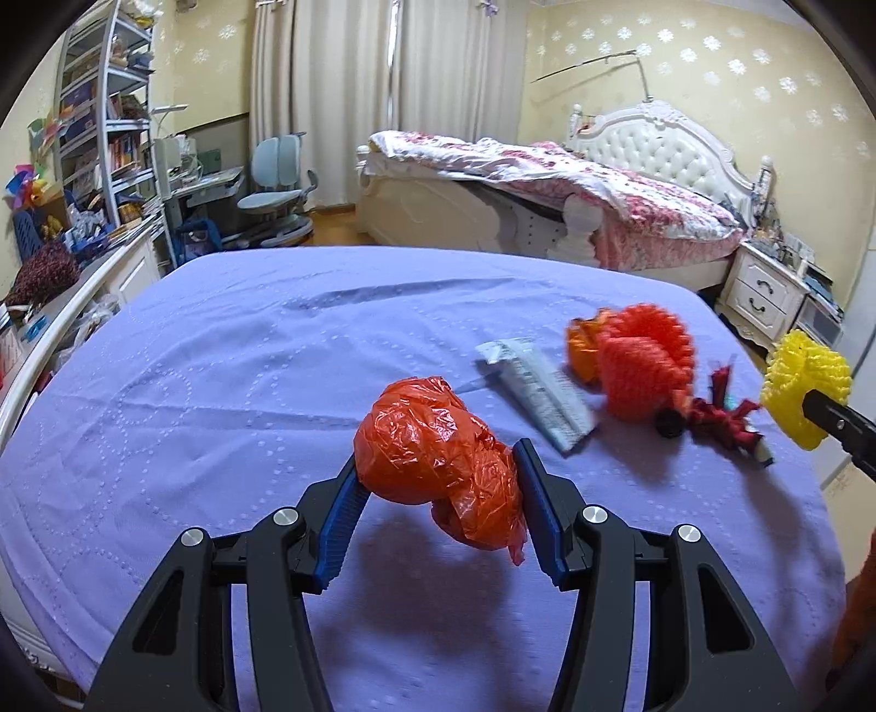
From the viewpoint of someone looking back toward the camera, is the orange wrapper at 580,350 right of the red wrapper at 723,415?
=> Yes.
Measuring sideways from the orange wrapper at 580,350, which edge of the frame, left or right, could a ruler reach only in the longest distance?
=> Left.
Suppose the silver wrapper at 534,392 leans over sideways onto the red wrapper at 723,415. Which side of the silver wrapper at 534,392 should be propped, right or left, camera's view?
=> Right.
